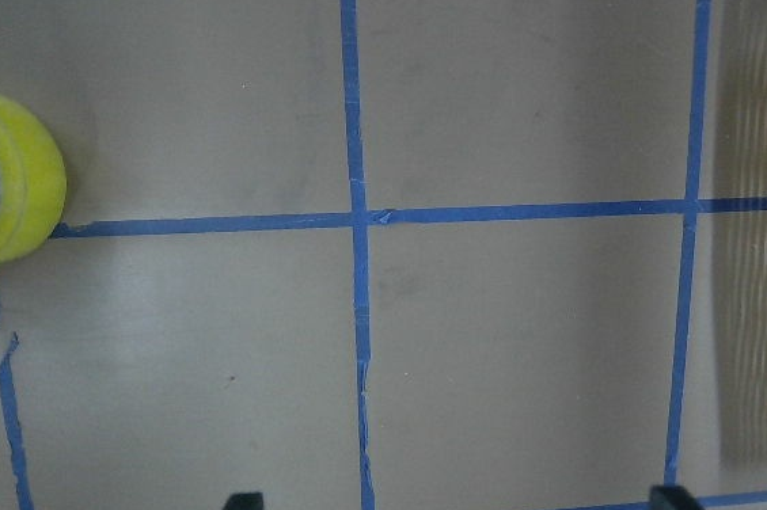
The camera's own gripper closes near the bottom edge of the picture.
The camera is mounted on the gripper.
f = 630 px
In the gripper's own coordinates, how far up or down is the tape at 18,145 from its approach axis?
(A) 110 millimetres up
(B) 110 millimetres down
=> (A) 110 millimetres up
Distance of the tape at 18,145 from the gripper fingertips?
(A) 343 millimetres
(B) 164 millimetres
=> (A) 343 millimetres
